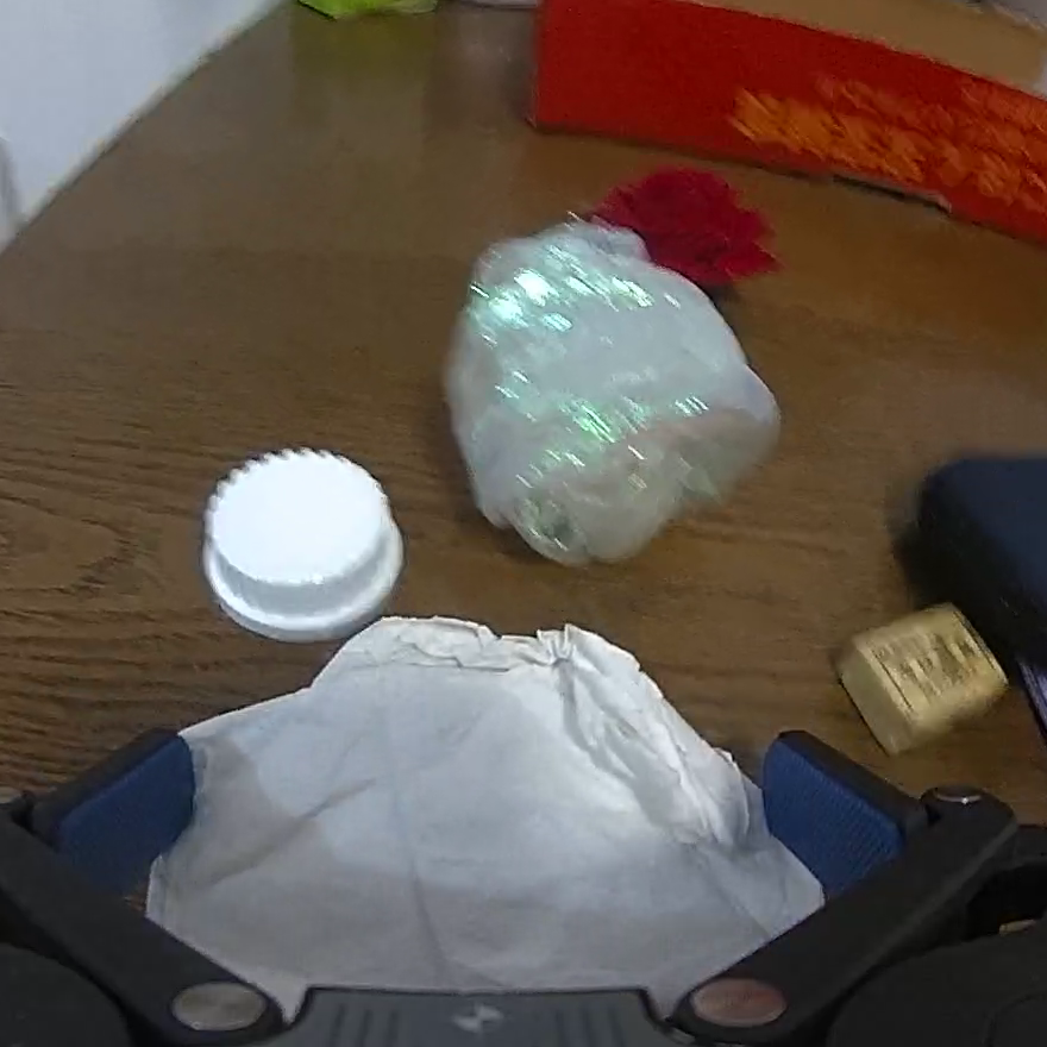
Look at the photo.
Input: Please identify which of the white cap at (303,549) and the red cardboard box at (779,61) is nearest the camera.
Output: The white cap.
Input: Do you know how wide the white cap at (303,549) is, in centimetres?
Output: About 4.0 centimetres.
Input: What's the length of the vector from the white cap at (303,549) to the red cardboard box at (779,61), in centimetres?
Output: About 28.5 centimetres.
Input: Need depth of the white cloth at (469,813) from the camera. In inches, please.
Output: About 5.3 inches.
